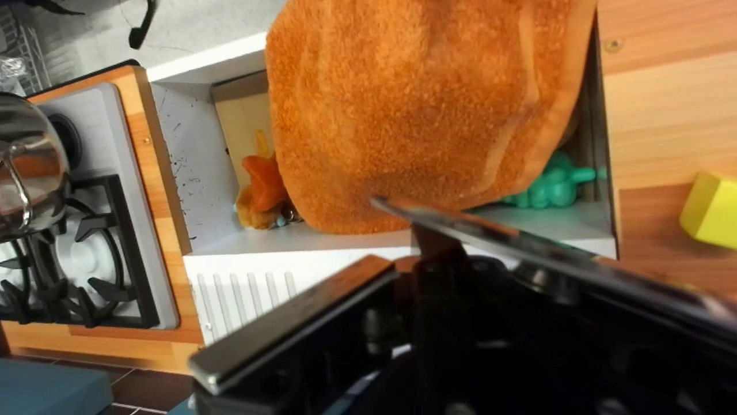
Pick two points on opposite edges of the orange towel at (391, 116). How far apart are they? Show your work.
Actual span ~ 19.6 cm
Edges: (272, 116), (569, 116)
Apparent span = 569 - 272 = 297 px
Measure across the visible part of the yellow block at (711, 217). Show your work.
Actual span ~ 2.9 cm
Edges: (706, 242), (721, 176)
Apparent span = sqrt((721 - 706)**2 + (242 - 176)**2) = 68 px
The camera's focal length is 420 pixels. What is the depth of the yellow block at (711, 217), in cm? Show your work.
Distance from the camera = focal length * actual span / apparent span = 420 * 2.9 / 68 = 17.9 cm
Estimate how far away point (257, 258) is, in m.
0.341
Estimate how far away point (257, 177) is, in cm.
37.1
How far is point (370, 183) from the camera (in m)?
0.257
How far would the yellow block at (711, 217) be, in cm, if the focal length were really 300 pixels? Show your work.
Distance from the camera = focal length * actual span / apparent span = 300 * 2.9 / 68 = 12.8 cm
